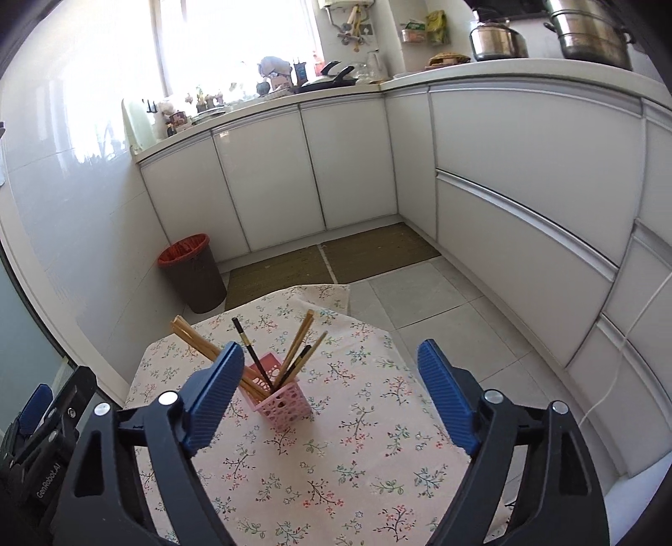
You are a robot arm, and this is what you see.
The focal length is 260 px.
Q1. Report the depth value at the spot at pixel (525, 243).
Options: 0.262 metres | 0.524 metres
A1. 0.524 metres

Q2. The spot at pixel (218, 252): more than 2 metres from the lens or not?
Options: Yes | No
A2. No

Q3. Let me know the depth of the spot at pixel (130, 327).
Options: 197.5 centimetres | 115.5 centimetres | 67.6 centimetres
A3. 67.6 centimetres

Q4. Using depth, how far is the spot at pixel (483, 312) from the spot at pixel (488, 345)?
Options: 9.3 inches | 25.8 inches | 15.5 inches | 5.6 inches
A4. 5.6 inches

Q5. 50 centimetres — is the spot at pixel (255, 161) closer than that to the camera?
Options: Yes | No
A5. No

